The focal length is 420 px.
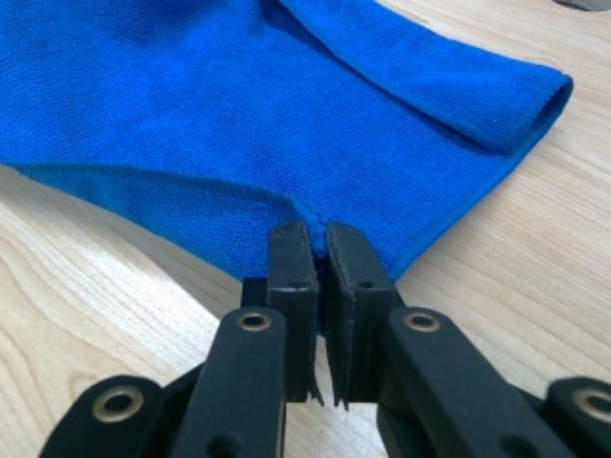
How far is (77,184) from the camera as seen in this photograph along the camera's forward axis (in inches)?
6.21

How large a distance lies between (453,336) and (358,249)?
0.031m

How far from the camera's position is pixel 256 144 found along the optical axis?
19.5 cm

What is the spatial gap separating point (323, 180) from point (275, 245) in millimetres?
93

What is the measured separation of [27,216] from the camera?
0.552 feet

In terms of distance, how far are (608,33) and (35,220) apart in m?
0.343

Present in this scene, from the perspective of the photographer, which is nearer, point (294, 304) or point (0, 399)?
point (294, 304)

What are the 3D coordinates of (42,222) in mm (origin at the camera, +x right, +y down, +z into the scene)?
(-111, -3, 167)

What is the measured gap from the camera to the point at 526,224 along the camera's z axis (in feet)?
0.596

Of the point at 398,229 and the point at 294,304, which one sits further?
the point at 398,229

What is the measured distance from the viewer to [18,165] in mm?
163

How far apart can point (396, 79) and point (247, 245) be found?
0.440 feet

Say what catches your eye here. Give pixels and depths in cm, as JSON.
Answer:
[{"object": "cloth", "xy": [254, 105], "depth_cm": 20.9}]

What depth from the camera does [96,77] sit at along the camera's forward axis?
20.3 cm

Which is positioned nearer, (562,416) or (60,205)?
(562,416)

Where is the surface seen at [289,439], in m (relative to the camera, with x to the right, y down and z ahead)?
(-0.005, 0.065, 0.128)

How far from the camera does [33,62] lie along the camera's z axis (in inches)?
7.49

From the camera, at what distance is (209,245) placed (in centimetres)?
14.0
